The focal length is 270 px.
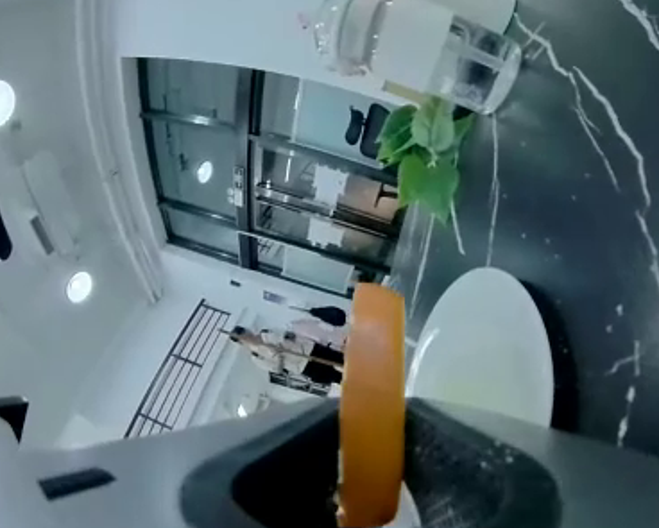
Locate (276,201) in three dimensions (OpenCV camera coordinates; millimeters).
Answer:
(-802, -938, 4040)

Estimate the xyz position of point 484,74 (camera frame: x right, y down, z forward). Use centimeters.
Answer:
(12.8, -16.6, 18.1)

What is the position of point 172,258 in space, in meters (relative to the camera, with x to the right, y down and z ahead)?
(-3.007, -0.104, 4.948)

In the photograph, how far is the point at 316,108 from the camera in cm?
308.3

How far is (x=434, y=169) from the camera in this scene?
0.970ft

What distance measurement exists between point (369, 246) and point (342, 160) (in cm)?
138.7

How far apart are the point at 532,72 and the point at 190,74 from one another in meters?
4.283

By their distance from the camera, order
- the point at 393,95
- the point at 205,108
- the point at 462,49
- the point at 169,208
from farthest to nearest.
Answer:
1. the point at 169,208
2. the point at 205,108
3. the point at 393,95
4. the point at 462,49

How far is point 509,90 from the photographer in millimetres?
180

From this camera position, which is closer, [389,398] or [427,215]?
[389,398]

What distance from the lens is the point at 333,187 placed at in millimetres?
3682

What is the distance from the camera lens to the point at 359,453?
82mm

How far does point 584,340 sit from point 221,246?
5.336 metres

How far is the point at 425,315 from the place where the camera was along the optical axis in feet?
0.836

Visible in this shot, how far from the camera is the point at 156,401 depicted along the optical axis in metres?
4.136

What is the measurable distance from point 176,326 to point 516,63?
237.27 inches

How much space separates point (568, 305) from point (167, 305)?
6350mm

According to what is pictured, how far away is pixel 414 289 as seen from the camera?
0.325 meters

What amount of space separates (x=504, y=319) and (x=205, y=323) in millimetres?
5823

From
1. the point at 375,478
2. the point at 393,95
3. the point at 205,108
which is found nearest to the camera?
the point at 375,478

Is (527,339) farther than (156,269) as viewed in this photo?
No

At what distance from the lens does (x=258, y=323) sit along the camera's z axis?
17.128 ft
